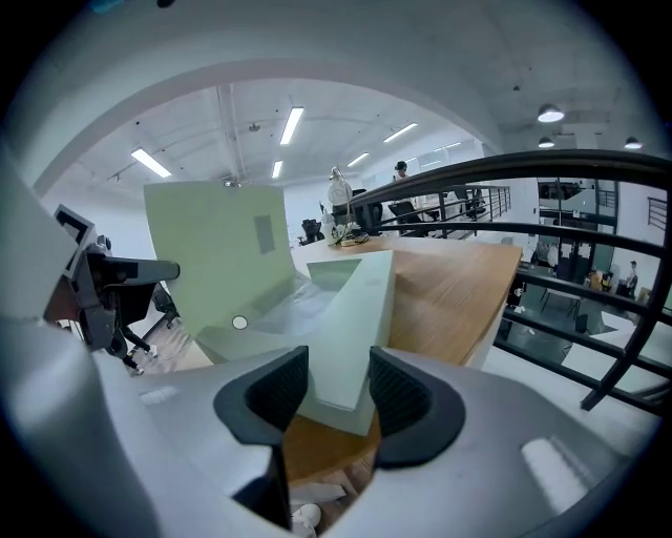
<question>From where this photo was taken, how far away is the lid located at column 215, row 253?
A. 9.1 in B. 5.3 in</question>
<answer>A. 9.1 in</answer>
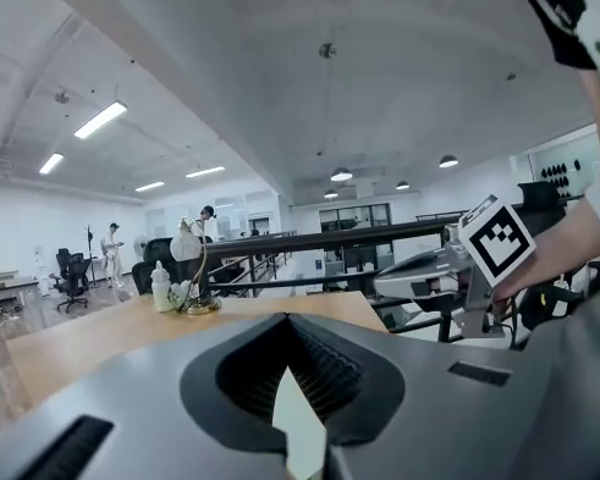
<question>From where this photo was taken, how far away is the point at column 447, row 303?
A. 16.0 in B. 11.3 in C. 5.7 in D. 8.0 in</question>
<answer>D. 8.0 in</answer>
